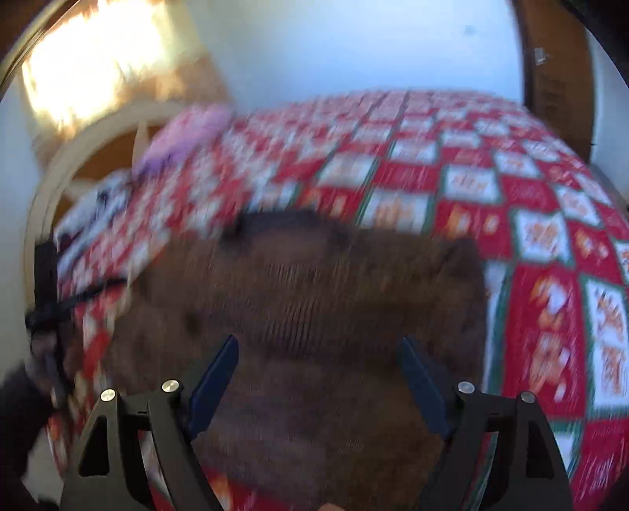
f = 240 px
The point at (349,123) has a depth from the camera of fifty-six centimetres.
In this image, the depth of the point at (443,83) is roughly one hundred twenty-seven centimetres.
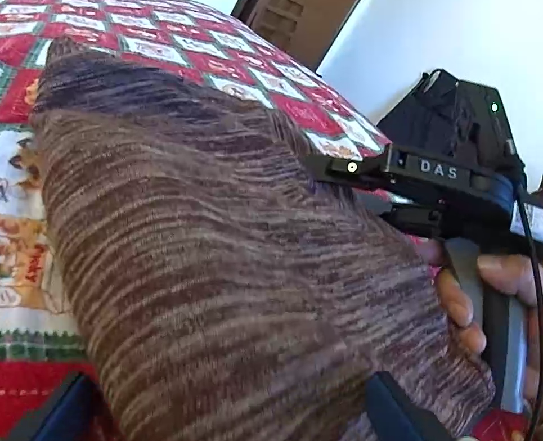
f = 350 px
The point at (288,382) has a depth from the camera of nine centimetres.
In this image, the depth of the point at (28,280) is roughly eleven centimetres.
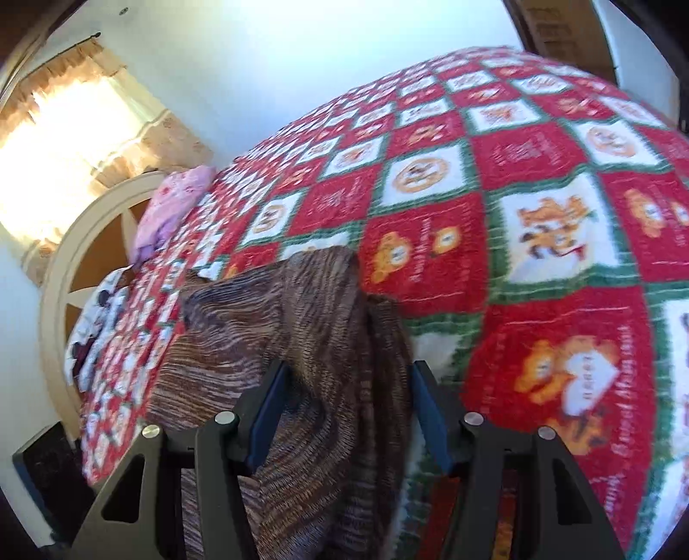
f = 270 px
The point at (416,438) has a depth from the camera of ten centimetres.
In this image, the depth of the point at (506,390) is roughly nine centimetres.
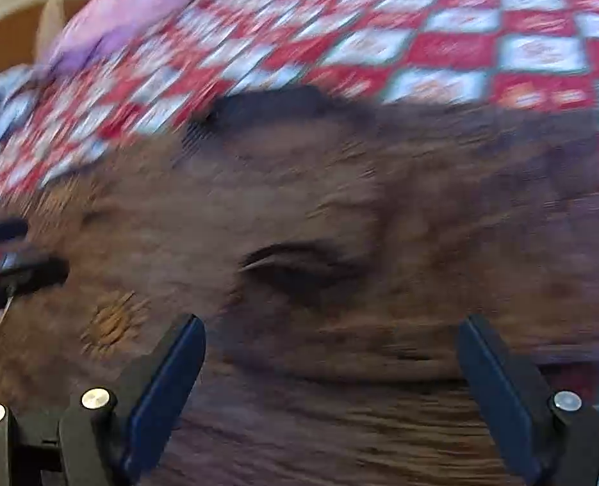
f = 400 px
The point at (343,164) has a depth from the camera of twenty-six centimetres.
In this image, the depth of the point at (6,270) is roughly sixteen centimetres.
